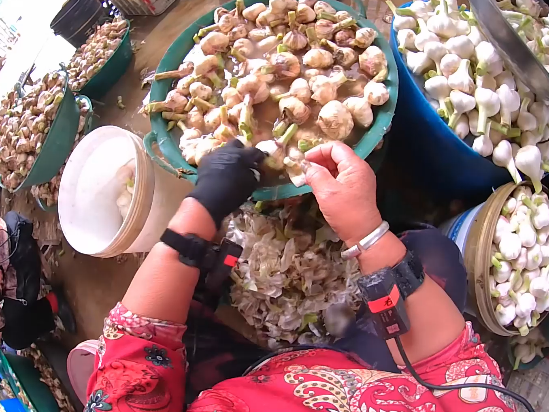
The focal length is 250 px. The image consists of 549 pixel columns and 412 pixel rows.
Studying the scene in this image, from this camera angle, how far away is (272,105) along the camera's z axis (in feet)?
1.483

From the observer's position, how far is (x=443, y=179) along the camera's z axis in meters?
0.553

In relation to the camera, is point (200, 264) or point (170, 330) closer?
point (170, 330)

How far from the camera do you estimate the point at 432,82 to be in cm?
38.1

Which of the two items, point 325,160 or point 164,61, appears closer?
point 325,160

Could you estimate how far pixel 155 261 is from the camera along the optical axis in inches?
10.21

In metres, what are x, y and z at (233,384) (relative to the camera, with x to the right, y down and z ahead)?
(-0.043, 0.195, 0.218)

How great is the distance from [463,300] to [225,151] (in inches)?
15.24

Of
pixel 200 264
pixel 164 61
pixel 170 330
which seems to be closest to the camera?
pixel 170 330

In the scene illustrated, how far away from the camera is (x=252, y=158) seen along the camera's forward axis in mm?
342

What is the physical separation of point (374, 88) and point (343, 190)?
0.870 ft

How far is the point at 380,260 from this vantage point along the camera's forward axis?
0.224m

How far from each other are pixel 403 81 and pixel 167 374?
62.7 cm

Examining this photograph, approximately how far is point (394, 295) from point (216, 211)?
0.717ft

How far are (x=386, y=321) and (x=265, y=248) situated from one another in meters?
0.470

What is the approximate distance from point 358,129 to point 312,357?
383 mm

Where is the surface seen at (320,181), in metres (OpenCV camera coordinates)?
(0.047, -0.025, 0.250)

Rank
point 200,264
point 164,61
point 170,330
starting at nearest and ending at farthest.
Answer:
point 170,330 < point 200,264 < point 164,61

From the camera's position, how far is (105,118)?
0.966 metres

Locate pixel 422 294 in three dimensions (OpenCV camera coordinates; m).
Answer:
(0.153, 0.093, 0.213)

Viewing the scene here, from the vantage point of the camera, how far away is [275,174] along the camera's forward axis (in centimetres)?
42.1

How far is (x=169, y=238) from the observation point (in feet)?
0.919
